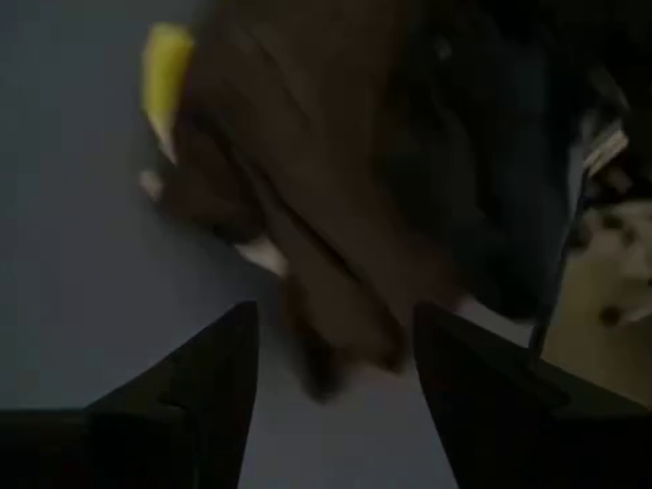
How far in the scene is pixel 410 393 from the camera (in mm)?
363

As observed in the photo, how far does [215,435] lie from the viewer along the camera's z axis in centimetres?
6.9

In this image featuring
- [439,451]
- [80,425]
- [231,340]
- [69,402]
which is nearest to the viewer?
[80,425]

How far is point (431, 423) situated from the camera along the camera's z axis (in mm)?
369

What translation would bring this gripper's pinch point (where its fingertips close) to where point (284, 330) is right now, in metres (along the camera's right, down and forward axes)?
(-0.035, 0.042, 0.206)

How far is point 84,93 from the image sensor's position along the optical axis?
272 mm

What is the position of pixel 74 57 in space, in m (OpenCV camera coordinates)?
(-0.161, -0.119, 0.271)

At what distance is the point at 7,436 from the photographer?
3.3 cm

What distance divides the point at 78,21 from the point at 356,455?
1.184 feet

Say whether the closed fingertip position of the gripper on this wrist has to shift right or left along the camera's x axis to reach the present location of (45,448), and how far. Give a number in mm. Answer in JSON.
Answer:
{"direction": "left", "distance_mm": 27}

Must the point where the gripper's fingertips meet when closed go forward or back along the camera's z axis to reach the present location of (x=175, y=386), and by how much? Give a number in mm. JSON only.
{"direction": "back", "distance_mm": 46}

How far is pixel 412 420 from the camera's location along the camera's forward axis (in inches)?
14.20

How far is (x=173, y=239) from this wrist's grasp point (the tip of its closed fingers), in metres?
0.209

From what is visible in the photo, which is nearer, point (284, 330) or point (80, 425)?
point (80, 425)

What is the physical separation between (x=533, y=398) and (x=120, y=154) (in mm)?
281

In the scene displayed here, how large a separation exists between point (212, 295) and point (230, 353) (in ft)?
0.749

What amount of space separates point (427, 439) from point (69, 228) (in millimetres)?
313

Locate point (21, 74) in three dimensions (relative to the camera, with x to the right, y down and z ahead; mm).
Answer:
(-185, -103, 256)

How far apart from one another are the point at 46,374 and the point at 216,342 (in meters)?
0.225

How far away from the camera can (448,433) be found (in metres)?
0.088

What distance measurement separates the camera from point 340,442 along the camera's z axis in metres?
0.329

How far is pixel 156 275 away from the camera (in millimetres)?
280

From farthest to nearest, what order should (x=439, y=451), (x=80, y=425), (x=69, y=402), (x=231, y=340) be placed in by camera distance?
(x=439, y=451) → (x=69, y=402) → (x=231, y=340) → (x=80, y=425)

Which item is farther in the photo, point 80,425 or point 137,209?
point 137,209

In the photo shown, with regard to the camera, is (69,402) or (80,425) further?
(69,402)

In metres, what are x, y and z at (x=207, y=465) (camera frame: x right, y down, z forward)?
(-0.018, 0.034, 0.065)
